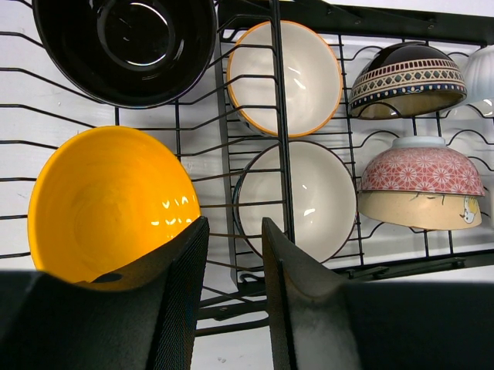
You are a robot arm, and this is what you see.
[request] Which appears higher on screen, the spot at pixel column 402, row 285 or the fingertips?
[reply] the fingertips
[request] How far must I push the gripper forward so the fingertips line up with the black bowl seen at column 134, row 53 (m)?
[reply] 0.154 m
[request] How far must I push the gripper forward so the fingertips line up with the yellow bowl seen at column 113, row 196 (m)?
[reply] 0.049 m
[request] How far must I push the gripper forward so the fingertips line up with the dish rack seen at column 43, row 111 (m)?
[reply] 0.170 m
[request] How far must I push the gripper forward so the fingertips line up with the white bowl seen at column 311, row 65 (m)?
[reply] 0.205 m
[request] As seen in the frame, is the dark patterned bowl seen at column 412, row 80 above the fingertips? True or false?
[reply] true
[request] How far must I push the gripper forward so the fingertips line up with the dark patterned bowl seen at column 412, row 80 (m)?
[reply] 0.169 m
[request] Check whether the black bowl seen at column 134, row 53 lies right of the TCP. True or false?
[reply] false
